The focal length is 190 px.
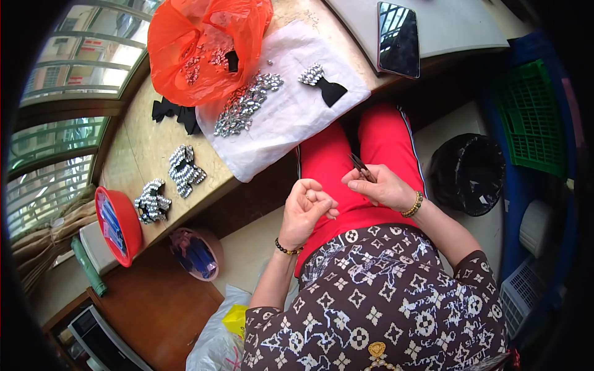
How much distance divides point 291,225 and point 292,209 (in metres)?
0.03

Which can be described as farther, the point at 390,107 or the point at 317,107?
the point at 390,107

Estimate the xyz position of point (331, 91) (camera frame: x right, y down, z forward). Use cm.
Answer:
(6.0, -17.7, 30.2)

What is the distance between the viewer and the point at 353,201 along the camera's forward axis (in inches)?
16.61

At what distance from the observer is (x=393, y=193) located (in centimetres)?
26.6

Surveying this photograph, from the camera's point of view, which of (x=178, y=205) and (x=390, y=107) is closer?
(x=390, y=107)

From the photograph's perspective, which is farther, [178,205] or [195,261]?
[195,261]

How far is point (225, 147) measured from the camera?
0.38 meters

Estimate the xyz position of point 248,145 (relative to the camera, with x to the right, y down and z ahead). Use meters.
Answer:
(-0.099, -0.090, 0.366)

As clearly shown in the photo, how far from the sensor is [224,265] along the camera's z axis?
1.10 meters

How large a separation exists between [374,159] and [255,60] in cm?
32.1

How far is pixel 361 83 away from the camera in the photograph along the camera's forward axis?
11.57 inches

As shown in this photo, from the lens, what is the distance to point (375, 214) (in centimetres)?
35.8

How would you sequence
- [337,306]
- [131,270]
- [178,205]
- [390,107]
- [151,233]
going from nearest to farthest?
[337,306] → [390,107] → [178,205] → [151,233] → [131,270]

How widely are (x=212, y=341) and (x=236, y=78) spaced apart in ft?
3.50

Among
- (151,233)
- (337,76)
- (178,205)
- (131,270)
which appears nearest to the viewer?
(337,76)

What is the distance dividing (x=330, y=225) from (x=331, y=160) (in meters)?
0.14

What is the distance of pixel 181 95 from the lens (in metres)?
0.28

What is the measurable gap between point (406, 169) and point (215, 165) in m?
0.42

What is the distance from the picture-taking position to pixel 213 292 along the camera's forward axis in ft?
3.69

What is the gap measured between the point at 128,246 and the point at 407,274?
76.9cm

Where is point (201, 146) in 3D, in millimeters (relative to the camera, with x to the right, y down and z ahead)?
(-223, -104, 394)

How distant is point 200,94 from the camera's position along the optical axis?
0.965 ft
